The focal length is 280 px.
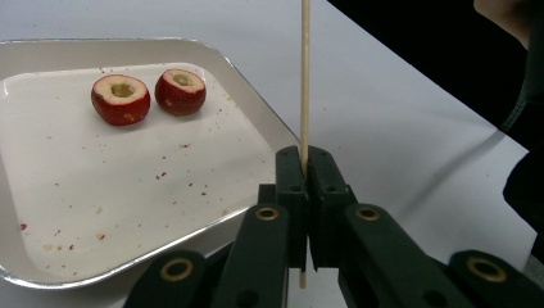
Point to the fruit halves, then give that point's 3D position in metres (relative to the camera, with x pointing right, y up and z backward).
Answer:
(121, 99), at (-0.082, 0.030, -0.150)

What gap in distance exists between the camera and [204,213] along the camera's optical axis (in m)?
0.143

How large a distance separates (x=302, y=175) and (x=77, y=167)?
0.391 feet

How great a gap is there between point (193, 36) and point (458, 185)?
0.276 m

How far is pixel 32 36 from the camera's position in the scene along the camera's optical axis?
0.621 ft

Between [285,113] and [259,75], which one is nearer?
[285,113]

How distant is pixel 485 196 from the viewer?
246 mm

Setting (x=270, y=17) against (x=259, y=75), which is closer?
(x=259, y=75)

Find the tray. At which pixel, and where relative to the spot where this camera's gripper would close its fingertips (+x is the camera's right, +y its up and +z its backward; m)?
(39, 256), offset (-0.101, -0.032, 0.005)

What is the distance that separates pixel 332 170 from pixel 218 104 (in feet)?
0.469

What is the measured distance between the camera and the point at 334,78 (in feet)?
0.990

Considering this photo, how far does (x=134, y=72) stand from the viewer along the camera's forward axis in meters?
0.196

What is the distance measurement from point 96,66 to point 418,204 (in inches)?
9.82

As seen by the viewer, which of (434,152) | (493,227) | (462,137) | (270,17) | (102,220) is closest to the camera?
(102,220)

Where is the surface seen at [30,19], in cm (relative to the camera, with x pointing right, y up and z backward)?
(-17.4, 9.7, -19.9)

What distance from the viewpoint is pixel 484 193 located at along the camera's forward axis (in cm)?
24.9

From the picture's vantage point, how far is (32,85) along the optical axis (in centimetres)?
16.0

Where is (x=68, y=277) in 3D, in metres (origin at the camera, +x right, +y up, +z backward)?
(-0.079, -0.048, -0.107)

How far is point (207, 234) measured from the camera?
0.129 metres
